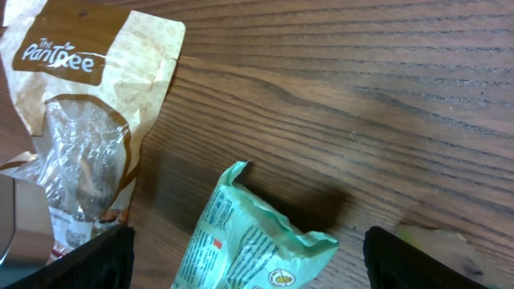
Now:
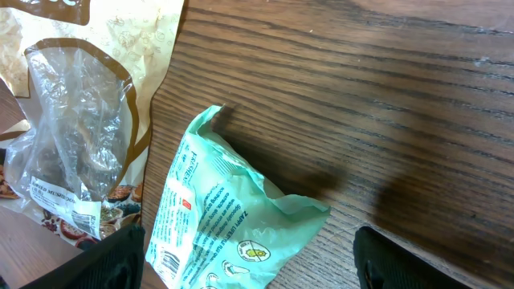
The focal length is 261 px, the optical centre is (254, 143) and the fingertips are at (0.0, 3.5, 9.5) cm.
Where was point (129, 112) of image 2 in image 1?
[124, 151]
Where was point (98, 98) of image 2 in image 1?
[100, 139]
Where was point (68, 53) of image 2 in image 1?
[80, 104]
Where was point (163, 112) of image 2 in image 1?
[150, 151]
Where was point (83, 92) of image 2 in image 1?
[88, 134]
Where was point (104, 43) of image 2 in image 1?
[110, 99]
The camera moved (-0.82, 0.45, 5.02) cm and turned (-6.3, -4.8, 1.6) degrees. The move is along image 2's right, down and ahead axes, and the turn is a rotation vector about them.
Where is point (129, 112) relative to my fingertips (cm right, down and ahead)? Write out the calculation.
Same point in image 1: (124, 151)
Lens distortion: small
Without the rotation = (124, 151) rotated by (6.3, 4.8, -1.6) degrees = (150, 126)
Parallax in x = 150 - 129 = 21 px
Pixels from centre = 150 - 254 = -104 px
Depth = (focal length × move right - pixels from centre × move ahead) / parallax = (261 × (-0.82) - (-104) × 5.02) / 21 = (-214.02 - (-522.08)) / 21 = 308.06 / 21 = 14.7 cm
Right of the camera = (x - centre x) × depth / focal length = (129 - 254) × 14.7 / 261 = -7.0 cm
Down from the camera = (y - centre y) × depth / focal length = (112 - 143) × 14.7 / 261 = -1.7 cm
Offset = (right, down, depth) - fingertips = (-7.0, -1.7, 14.7) - (0.0, 3.5, 9.5) = (-7.0, -5.2, 5.2) cm
Between the fingers? no
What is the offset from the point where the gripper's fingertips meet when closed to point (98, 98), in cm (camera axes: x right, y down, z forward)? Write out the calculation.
Same point in image 1: (100, 139)
Lens distortion: small
Without the rotation = (100, 139) rotated by (6.3, 4.8, -1.6) degrees = (127, 115)
Parallax in x = 127 - 98 = 29 px
Pixels from centre = 127 - 254 = -127 px
Depth = (focal length × move right - pixels from centre × move ahead) / parallax = (261 × (-0.82) - (-127) × 5.02) / 29 = (-214.02 - (-637.54)) / 29 = 423.52 / 29 = 14.6 cm
Right of the camera = (x - centre x) × depth / focal length = (98 - 254) × 14.6 / 261 = -8.7 cm
Down from the camera = (y - centre y) × depth / focal length = (98 - 143) × 14.6 / 261 = -2.5 cm
Offset = (right, down, depth) - fingertips = (-8.7, -2.5, 14.6) - (0.0, 3.5, 9.5) = (-8.7, -6.0, 5.1) cm
Between the fingers? no
